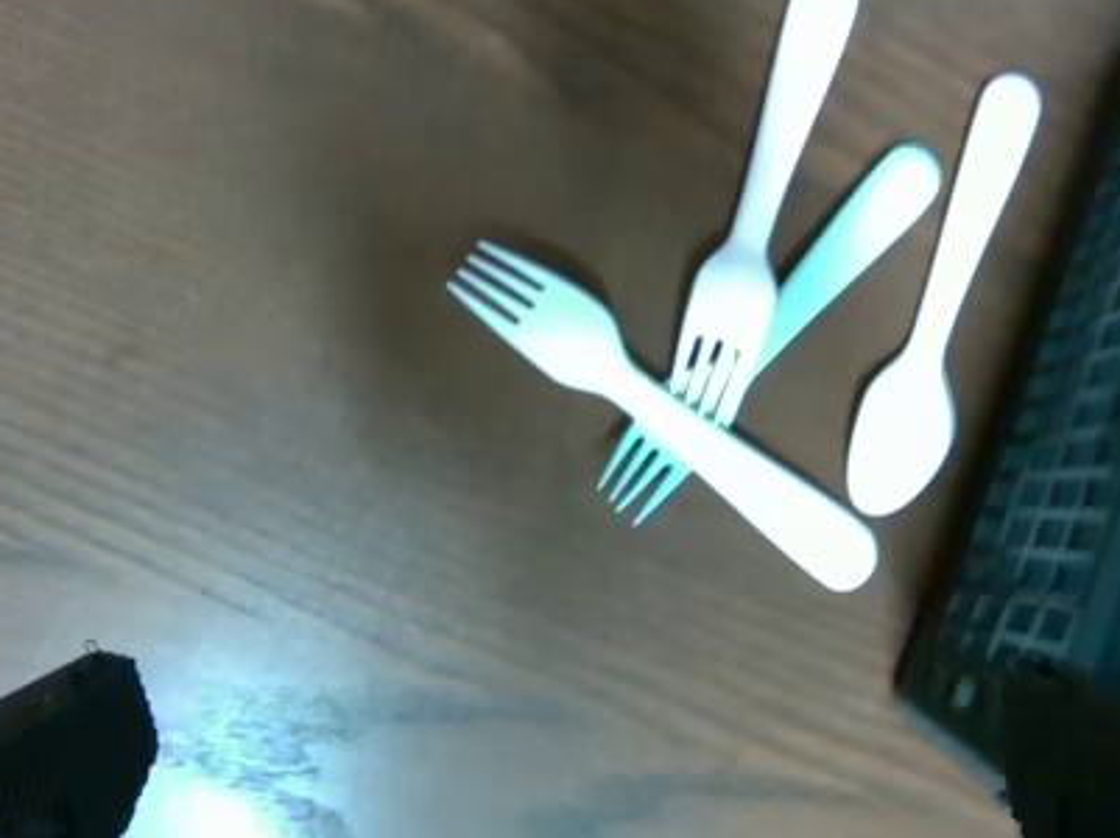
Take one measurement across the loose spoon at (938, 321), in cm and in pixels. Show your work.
Physical span ≈ 16.1 cm
Endpoints: (874, 514), (1020, 77)
Apparent span = sqrt((1020 - 874)^2 + (514 - 77)^2) = 461 px
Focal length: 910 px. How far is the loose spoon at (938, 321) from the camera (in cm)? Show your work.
Distance = focal length * physical span / apparent span = 910 * 16.1 / 461 = 31.8 cm
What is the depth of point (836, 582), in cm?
29.1
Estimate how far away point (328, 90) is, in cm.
27.4
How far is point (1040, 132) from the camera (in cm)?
31.8
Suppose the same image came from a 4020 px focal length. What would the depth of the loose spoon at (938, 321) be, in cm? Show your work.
Distance = focal length * physical span / apparent span = 4020 * 16.1 / 461 = 140.4 cm
